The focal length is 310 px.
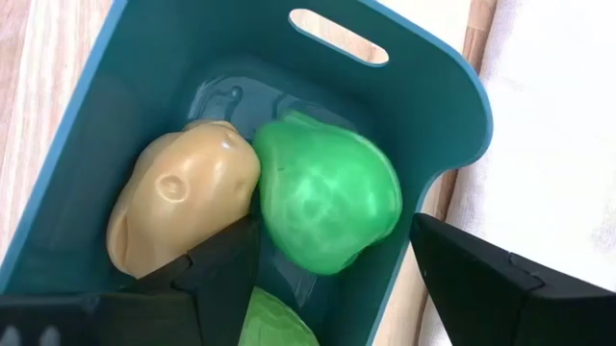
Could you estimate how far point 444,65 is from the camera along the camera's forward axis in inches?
3.43

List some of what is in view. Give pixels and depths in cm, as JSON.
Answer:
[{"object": "bright green ball", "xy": [326, 198], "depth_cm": 8.6}, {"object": "teal tupperware", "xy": [433, 106], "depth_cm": 10.2}]

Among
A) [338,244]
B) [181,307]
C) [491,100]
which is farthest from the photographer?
[491,100]

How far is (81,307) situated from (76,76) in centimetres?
12.3

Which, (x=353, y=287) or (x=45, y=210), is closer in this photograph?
(x=45, y=210)

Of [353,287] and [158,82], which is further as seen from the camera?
[353,287]

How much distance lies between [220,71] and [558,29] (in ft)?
0.51

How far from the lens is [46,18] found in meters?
0.12

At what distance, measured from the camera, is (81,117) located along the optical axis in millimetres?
71

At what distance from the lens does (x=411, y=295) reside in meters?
0.15

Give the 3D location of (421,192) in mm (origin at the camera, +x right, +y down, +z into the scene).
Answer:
(39, 6, 109)

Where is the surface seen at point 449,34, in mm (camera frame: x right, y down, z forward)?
(66, -68, 147)

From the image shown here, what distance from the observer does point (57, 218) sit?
0.249 ft

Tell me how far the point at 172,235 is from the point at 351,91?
8.5 cm

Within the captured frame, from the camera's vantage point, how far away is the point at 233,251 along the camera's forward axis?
3.08 inches

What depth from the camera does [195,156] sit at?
9.0cm

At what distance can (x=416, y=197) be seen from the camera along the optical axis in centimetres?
11.0

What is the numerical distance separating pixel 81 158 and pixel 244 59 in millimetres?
72
